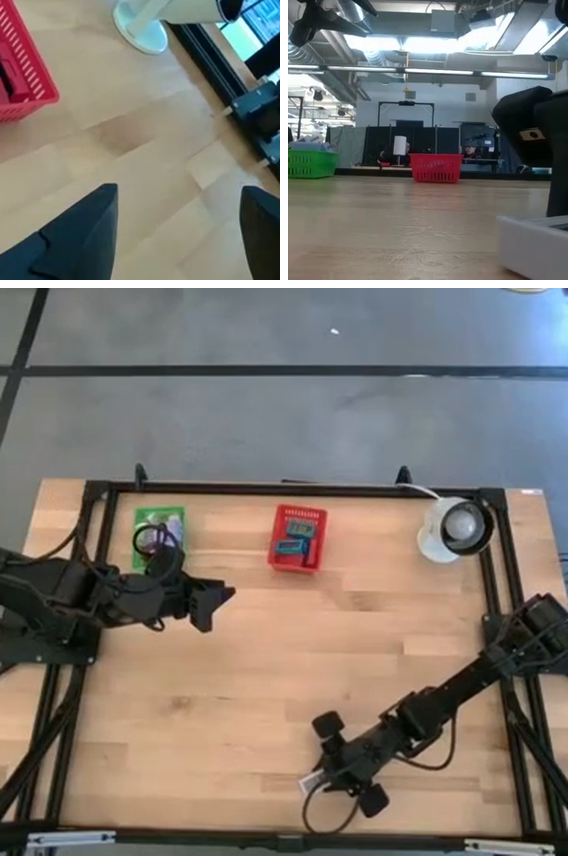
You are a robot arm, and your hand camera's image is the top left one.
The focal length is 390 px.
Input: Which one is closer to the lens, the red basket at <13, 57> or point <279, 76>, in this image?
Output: red basket at <13, 57>
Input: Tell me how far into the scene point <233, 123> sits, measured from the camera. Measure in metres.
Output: 0.668
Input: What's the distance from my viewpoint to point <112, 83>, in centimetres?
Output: 52.2
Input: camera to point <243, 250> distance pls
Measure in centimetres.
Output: 51.7
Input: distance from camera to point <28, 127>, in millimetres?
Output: 405
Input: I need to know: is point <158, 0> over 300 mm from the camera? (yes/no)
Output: Yes
